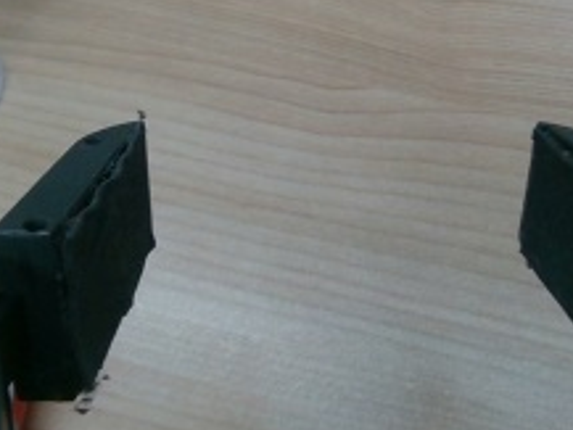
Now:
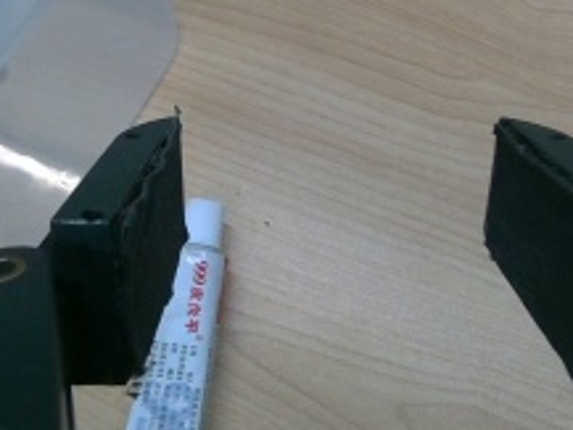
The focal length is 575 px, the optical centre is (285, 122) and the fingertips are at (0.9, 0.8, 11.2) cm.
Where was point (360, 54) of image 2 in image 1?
[225, 75]
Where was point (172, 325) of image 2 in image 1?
out of view
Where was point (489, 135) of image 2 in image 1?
[390, 152]
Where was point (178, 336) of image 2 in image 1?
out of view
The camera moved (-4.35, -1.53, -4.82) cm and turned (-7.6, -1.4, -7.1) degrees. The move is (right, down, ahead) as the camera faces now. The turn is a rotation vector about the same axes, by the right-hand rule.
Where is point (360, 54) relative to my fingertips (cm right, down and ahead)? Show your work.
Match in image 1: (225, 75)
Lens distortion: small
Without the rotation = (225, 75) rotated by (7.6, 1.4, 7.1) degrees = (249, -9)
Disparity in x = 249 - 360 = -111 px
Pixels from centre = 249 - 285 = -36 px
Depth = (focal length * move right - pixels from centre * move ahead) / disparity = (575 * (-4.35) - (-36) * (-4.82)) / (-111) = (-2501.25 - 173.52) / (-111) = -2674.77 / (-111) = 24.1 cm
Right of the camera = (x - centre x) * depth / focal length = (360 - 285) * 24.1 / 575 = 3.1 cm
Down from the camera = (y - centre y) * depth / focal length = (54 - 122) * 24.1 / 575 = -2.9 cm
From the fingertips = (right, down, depth) - fingertips = (3.1, -2.9, 24.1) - (0.9, 0.8, 11.2) = (2.2, -3.7, 12.9) cm
Between the fingers? no
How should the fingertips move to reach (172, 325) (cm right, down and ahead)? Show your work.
Match in image 1: out of view, so can't triangulate
Depth ≈ 17.7 cm
Right of the camera = (x - centre x) * depth / focal length = (172 - 285) * 17.7 / 575 = -3.5 cm
Down from the camera = (y - centre y) * depth / focal length = (325 - 122) * 17.7 / 575 = 6.2 cm
From the fingertips = (right, down, depth) - fingertips = (-3.5, 6.2, 17.7) - (0.9, 0.8, 11.2) = (-4.4, 5.4, 6.5) cm
Between the fingers? no
